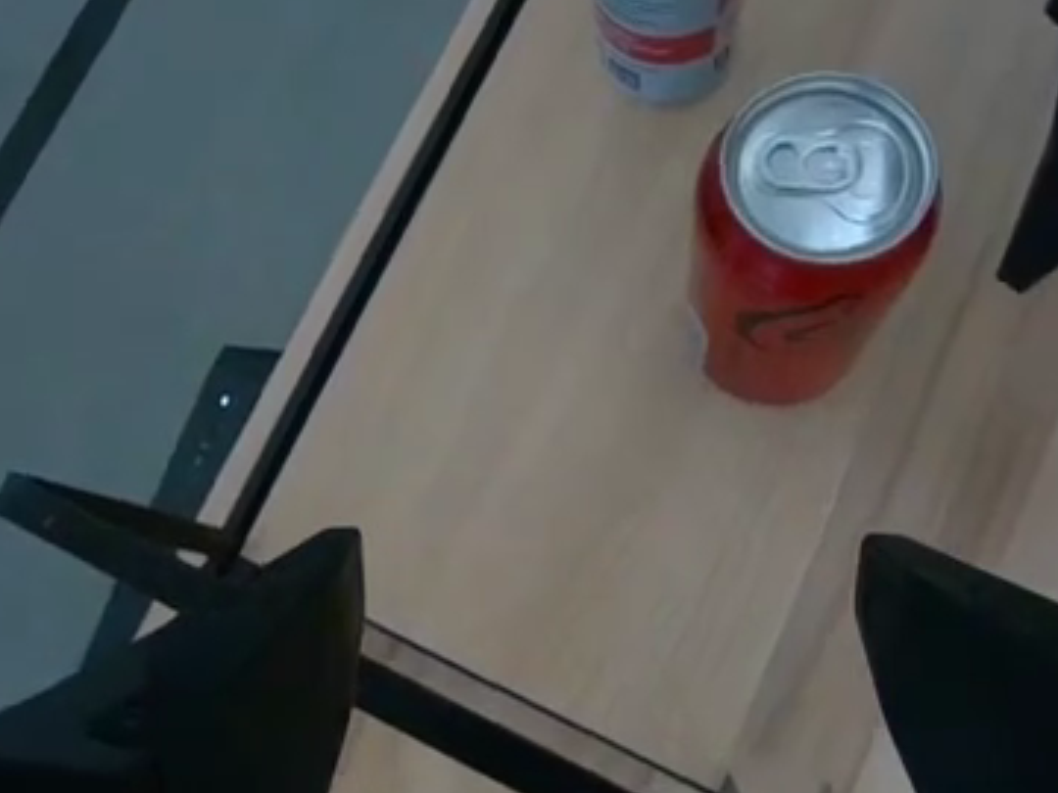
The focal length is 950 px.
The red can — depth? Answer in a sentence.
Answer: In this image, the depth of the red can is roughly 237 mm.
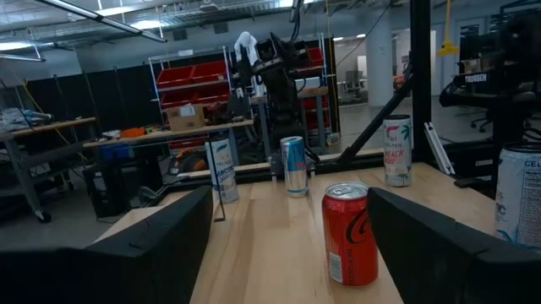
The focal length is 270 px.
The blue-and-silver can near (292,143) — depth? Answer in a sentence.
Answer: In this image, the depth of the blue-and-silver can near (292,143) is roughly 603 mm.
